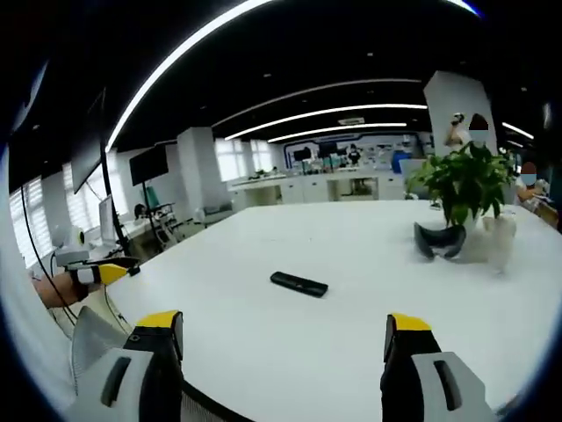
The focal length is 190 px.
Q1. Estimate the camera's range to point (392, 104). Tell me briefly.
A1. Along the camera's viewing axis, point (392, 104) is 2.65 m out.

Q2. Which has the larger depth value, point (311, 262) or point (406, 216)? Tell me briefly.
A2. Depth comparison of point (311, 262) and point (406, 216): the farther is point (406, 216).

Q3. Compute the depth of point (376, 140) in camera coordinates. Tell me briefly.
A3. The camera sees point (376, 140) at a depth of 4.01 m.

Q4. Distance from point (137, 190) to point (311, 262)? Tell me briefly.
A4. The straight-line distance between point (311, 262) and point (137, 190) is 3.68 m.

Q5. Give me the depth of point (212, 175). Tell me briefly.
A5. In camera coordinates, point (212, 175) has a depth of 3.07 m.

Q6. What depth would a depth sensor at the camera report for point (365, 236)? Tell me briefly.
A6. Point (365, 236) has a depth from the camera of 0.61 m.

